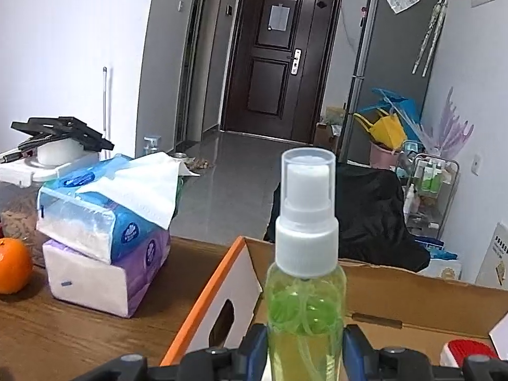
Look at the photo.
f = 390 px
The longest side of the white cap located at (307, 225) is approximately 43 millimeters.
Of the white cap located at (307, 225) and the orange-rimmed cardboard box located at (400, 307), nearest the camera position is the white cap.
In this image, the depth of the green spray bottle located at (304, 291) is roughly 130 millimeters.
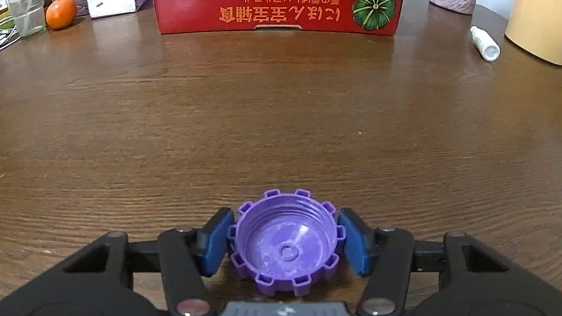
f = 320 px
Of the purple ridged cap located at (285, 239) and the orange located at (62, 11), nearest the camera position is the purple ridged cap.
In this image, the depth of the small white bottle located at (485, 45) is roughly 369 millimeters.
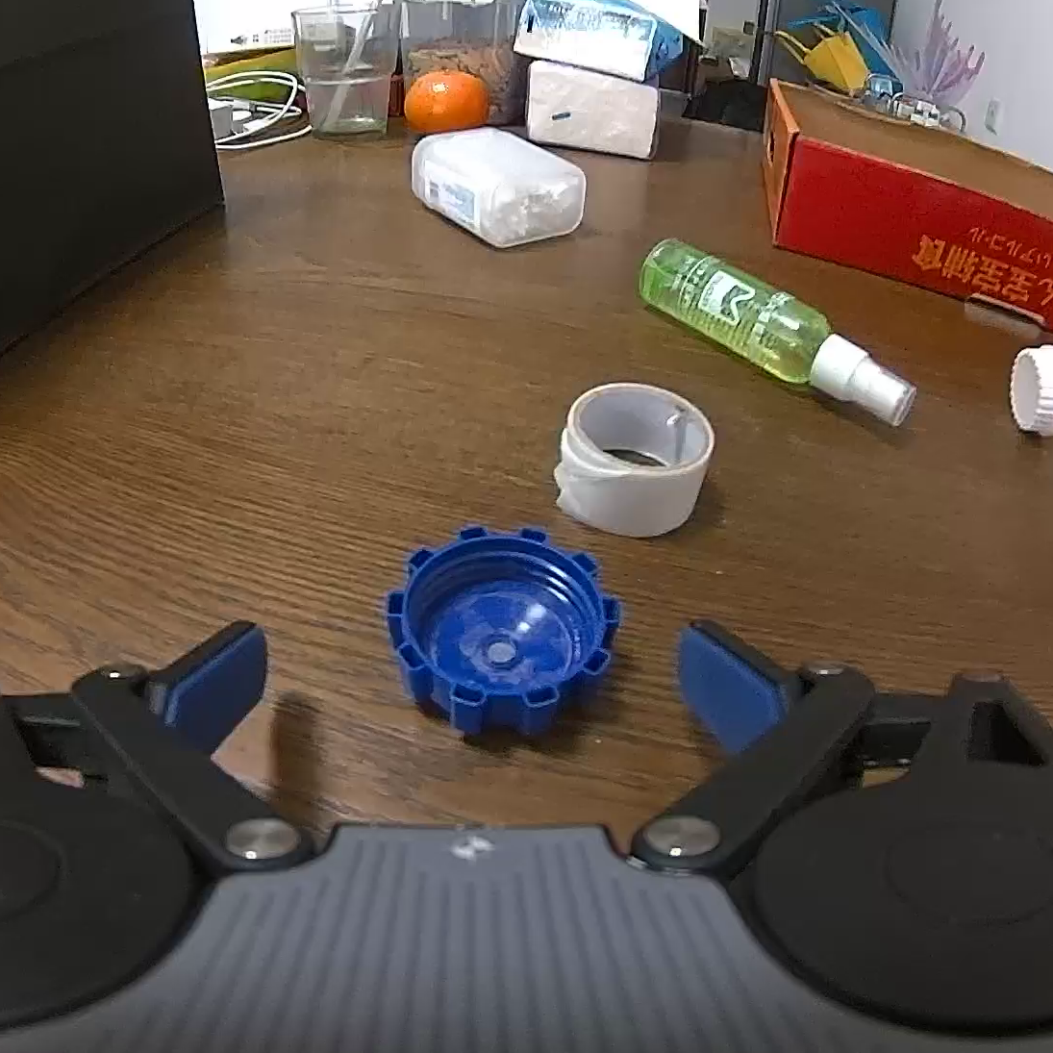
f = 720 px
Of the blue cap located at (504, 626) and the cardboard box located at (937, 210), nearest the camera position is the blue cap.
